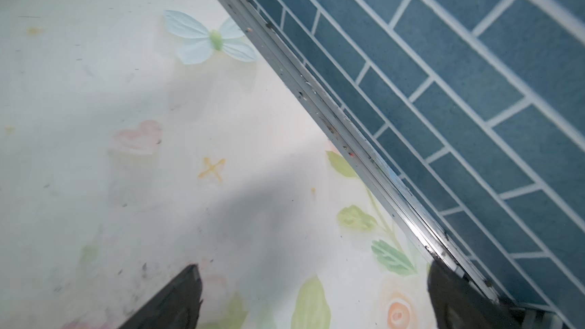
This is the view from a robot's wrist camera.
| TCP lateral offset to the metal rail @ (331, 127) | right: 3.0 centimetres |
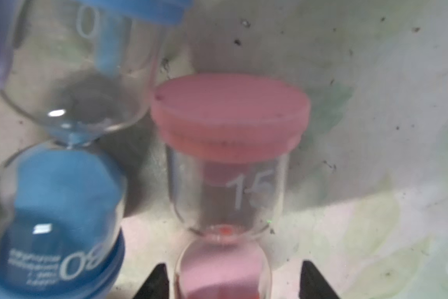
| TCP lateral offset to the blue hourglass @ (58, 205) | left: 5.2 centimetres |
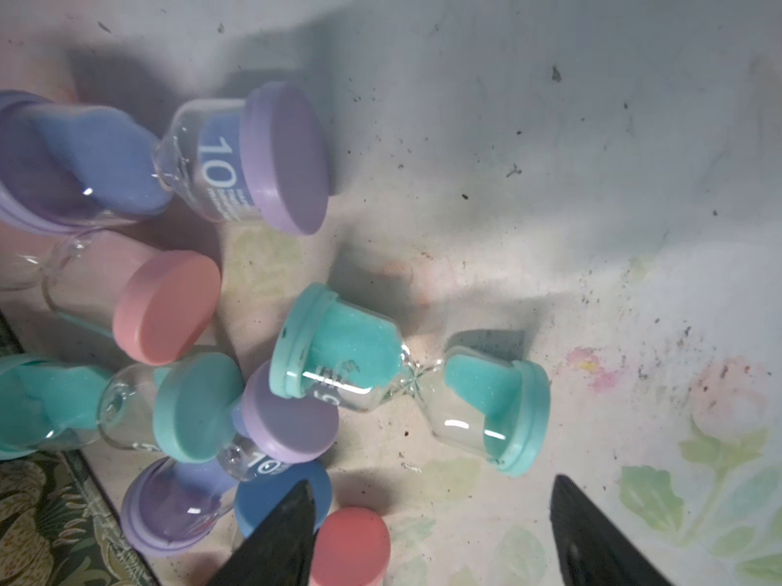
| TCP lateral offset to the teal hourglass @ (408, 380) | left: 0.8 centimetres |
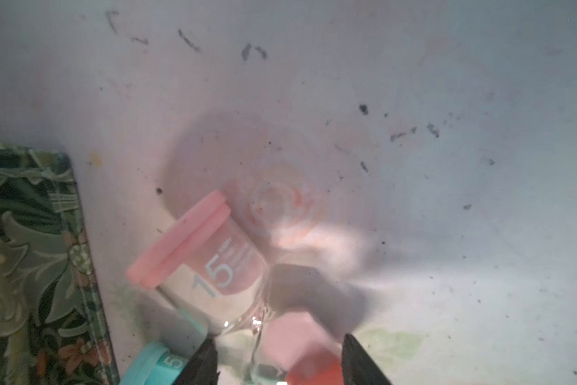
| TCP lateral offset to the teal hourglass @ (150, 378) | left: 6.6 centimetres |
